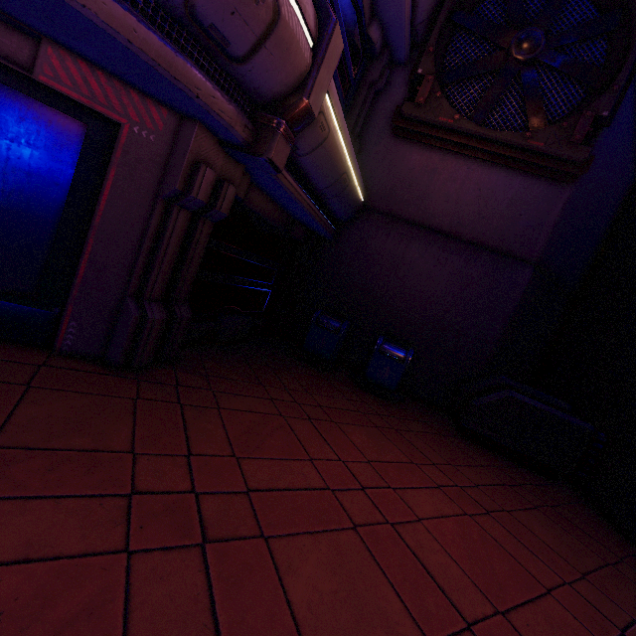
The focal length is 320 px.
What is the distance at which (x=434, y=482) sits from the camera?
4.16 m

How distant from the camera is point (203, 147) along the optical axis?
11.8ft

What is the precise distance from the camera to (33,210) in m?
3.23

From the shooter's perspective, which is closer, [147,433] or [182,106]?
[147,433]

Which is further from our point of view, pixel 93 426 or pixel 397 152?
pixel 397 152

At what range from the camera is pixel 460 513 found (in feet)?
12.1

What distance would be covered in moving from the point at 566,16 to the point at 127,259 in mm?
9946

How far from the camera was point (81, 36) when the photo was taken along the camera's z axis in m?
2.54

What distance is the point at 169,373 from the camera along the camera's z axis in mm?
4180

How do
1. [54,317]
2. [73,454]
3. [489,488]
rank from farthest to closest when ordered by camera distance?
1. [489,488]
2. [54,317]
3. [73,454]

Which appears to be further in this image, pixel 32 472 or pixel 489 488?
pixel 489 488

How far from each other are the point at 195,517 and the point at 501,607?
254cm

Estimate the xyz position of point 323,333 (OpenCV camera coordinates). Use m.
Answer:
(0.13, 0.37, 7.62)

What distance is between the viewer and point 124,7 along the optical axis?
2324mm

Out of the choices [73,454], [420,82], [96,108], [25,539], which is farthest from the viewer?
[420,82]

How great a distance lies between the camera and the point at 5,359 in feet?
10.2

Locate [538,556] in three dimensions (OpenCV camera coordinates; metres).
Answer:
(2.39, 2.59, 3.45)

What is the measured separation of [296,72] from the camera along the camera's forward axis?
3383mm

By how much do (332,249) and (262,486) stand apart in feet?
22.2

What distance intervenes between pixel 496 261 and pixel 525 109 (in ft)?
10.9

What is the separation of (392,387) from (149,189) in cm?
595

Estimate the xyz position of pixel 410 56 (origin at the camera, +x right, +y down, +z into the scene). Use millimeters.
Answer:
(2349, -6620, 8039)

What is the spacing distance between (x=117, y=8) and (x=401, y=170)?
705 centimetres
